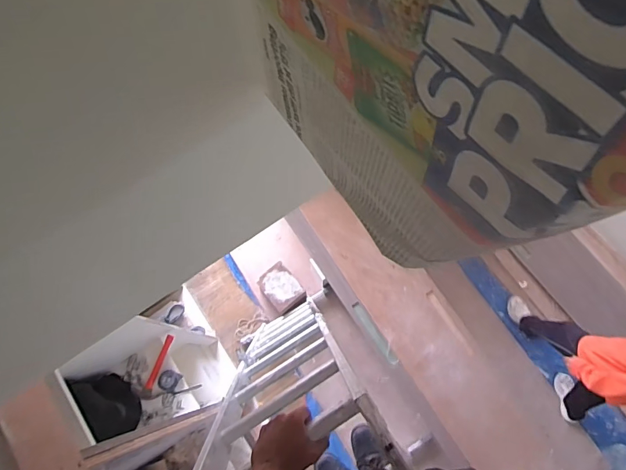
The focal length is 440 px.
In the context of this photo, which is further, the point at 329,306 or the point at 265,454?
the point at 329,306

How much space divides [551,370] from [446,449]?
875 mm

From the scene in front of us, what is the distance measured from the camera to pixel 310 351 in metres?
1.208

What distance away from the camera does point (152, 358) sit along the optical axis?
1.667 m

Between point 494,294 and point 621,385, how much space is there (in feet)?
3.305

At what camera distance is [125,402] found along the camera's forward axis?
147.2cm

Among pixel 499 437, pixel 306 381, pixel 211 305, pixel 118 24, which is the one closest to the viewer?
pixel 118 24

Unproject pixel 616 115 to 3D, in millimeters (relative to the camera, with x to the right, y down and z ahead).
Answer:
(68, -27, 97)

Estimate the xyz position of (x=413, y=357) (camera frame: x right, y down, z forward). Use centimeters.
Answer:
(51.5, 62.7, 223.2)

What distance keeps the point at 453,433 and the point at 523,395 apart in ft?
1.529

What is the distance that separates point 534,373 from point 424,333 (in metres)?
0.681

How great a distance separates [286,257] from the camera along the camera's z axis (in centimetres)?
262.4

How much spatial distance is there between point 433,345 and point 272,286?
89.7 cm

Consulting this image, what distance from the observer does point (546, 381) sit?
2430mm

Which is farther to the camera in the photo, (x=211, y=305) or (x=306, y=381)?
(x=211, y=305)

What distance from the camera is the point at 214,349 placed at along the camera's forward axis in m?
2.346

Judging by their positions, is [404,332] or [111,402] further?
[404,332]

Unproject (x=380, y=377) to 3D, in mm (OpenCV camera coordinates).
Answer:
(379, 803, 2450)

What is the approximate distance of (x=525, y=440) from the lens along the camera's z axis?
7.051 feet

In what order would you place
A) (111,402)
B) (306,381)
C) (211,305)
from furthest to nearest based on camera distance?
(211,305)
(111,402)
(306,381)

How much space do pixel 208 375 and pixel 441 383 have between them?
45.49 inches

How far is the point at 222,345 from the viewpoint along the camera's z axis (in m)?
2.400

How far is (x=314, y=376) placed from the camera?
0.964 metres
